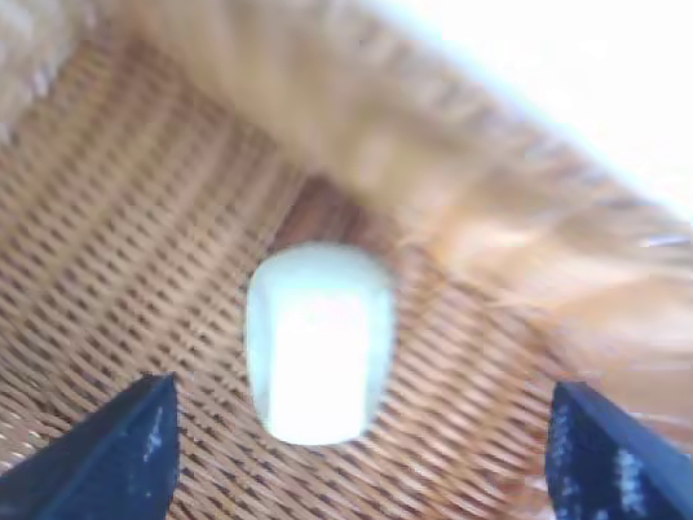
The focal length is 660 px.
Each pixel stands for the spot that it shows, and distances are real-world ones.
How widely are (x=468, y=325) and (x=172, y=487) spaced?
12.7 cm

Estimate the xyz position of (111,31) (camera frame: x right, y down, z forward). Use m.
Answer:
(-0.079, -0.077, 0.227)

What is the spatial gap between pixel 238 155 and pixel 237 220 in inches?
0.87

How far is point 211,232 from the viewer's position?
22.3 centimetres

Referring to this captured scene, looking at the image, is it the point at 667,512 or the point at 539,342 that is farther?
the point at 539,342

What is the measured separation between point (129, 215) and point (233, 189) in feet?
0.115

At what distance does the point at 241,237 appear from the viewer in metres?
0.223

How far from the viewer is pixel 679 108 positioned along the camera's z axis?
232 millimetres

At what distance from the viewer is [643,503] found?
0.087 metres

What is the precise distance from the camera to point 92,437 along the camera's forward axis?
0.094m

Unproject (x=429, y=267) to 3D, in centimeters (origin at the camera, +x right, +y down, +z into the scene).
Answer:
(2.8, 0.2, 22.4)

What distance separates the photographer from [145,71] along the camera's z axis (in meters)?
0.226

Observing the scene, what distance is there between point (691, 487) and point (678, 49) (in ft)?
0.646

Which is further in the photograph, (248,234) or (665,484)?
(248,234)

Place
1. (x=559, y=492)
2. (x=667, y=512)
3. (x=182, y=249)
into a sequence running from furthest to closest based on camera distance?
(x=182, y=249) > (x=559, y=492) > (x=667, y=512)

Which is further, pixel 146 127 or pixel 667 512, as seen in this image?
pixel 146 127

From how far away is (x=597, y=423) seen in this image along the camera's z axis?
0.329ft

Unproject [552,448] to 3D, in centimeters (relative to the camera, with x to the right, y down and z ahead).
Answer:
(3.7, 3.4, 11.9)

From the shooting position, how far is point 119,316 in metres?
0.221

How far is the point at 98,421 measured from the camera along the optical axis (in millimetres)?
100

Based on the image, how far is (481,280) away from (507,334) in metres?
0.021

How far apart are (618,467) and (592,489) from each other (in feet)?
0.034

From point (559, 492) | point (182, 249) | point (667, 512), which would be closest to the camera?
point (667, 512)
